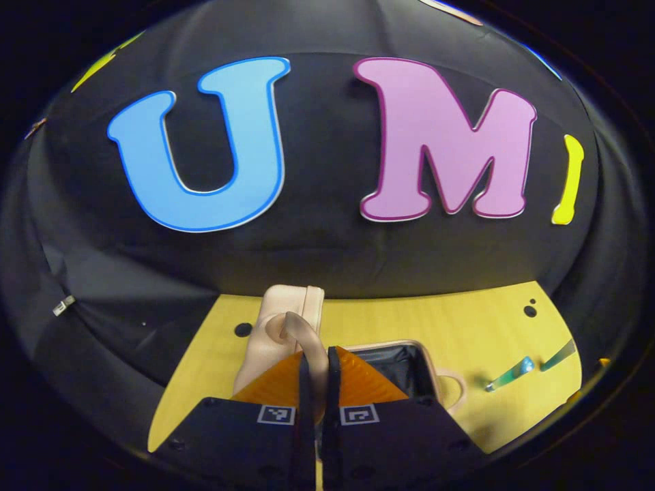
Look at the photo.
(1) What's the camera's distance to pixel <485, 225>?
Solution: Around 360 mm
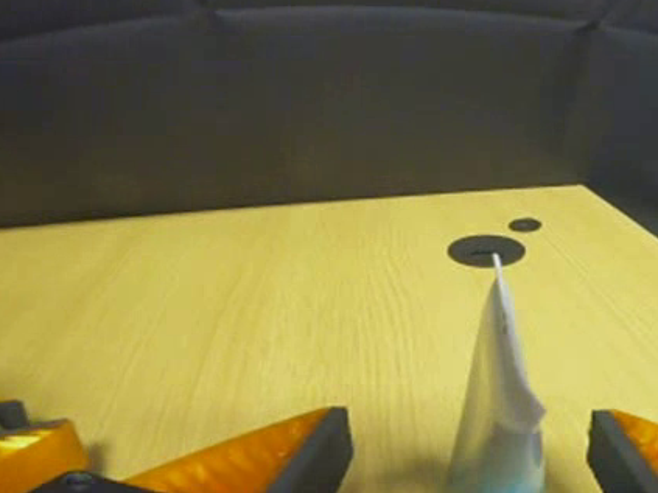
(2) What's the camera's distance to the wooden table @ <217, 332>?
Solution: Around 309 mm
